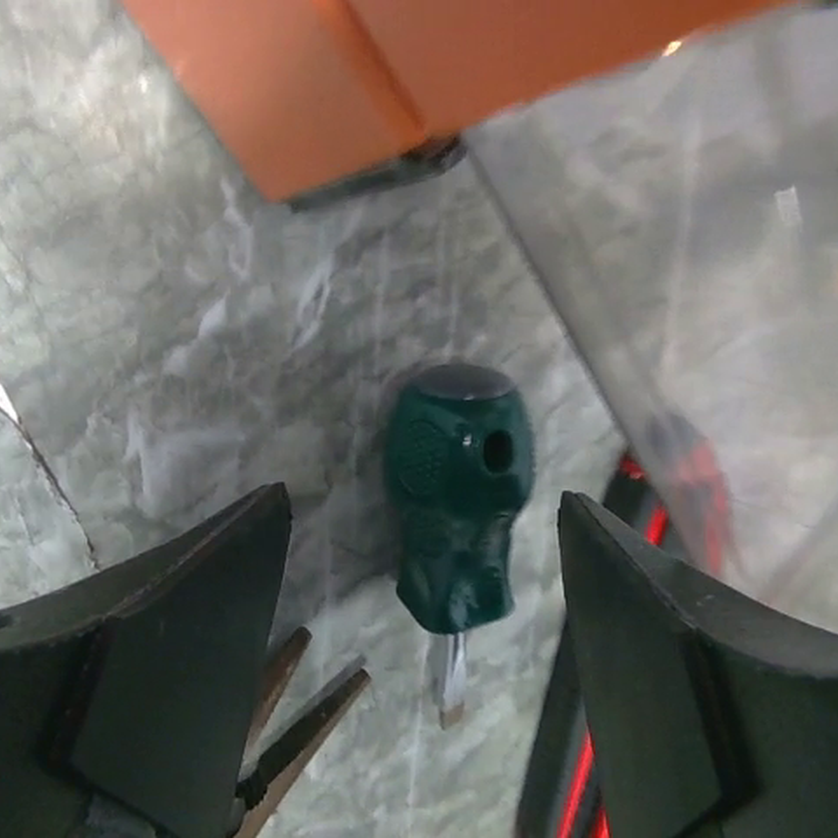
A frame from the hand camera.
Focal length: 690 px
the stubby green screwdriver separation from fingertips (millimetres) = 11
